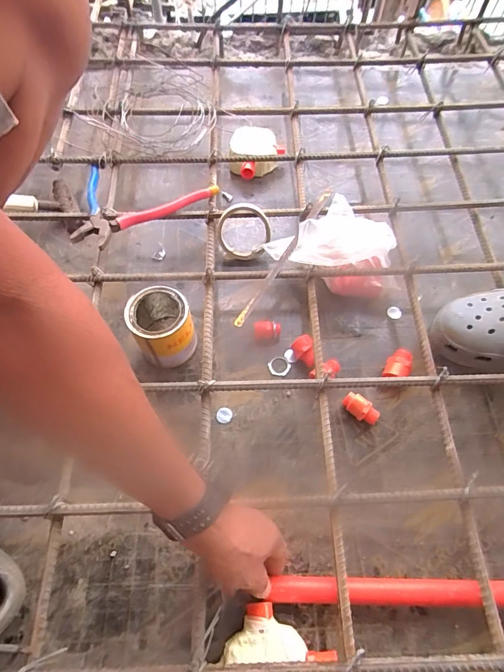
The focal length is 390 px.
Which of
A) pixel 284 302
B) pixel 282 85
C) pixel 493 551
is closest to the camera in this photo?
pixel 493 551

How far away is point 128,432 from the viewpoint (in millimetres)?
296

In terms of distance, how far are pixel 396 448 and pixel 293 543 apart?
0.186 metres

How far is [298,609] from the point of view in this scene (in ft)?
1.462

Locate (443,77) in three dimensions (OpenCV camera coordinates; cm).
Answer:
(48.5, -65.5, 99.2)

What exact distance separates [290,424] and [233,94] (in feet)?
2.707

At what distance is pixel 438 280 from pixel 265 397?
0.363 metres

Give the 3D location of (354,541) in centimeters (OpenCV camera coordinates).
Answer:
(12.5, 25.0, 47.7)

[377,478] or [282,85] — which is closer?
[377,478]

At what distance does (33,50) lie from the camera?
0.291 meters

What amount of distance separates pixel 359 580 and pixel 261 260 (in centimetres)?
48.4

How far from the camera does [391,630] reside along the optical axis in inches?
17.23

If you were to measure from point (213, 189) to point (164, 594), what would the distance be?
1.938 ft

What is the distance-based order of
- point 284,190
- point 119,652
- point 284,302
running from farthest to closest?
point 284,190 > point 284,302 > point 119,652

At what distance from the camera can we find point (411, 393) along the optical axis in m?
0.565

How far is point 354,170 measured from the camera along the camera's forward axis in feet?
2.591

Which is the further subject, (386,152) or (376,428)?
(386,152)

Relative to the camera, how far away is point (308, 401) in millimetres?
562

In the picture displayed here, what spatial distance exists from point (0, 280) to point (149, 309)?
0.366m

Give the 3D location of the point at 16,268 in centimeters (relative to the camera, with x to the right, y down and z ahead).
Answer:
(-13.4, -3.9, 22.4)

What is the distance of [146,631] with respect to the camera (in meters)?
0.439

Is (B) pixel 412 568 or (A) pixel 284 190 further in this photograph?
(A) pixel 284 190

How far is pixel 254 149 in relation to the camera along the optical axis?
779 mm
